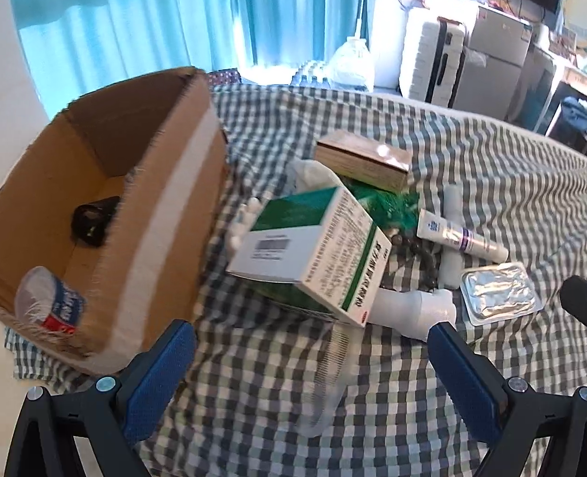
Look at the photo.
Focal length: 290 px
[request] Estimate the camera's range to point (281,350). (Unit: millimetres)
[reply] It's roughly 227 mm from the lens.
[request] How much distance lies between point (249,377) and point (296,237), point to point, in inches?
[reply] That's roughly 5.0 in.
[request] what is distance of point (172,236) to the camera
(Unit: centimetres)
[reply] Close to 20.3 cm.
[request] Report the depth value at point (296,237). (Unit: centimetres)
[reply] The depth is 19.5 cm.
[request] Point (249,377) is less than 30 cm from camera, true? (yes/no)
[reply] yes
